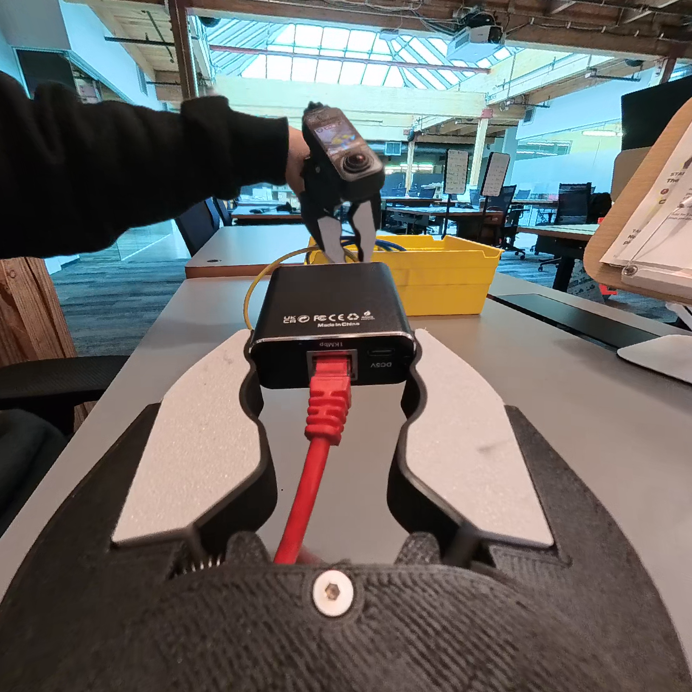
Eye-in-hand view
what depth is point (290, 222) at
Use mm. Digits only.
2969
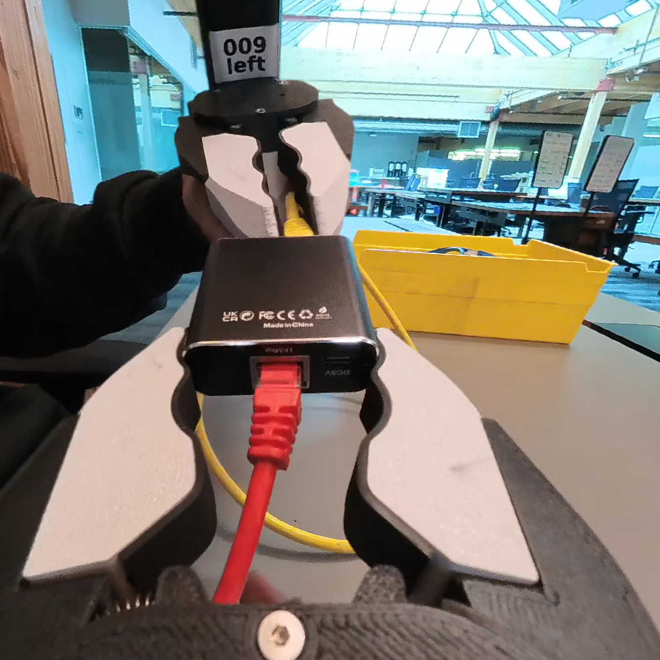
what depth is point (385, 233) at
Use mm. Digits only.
676
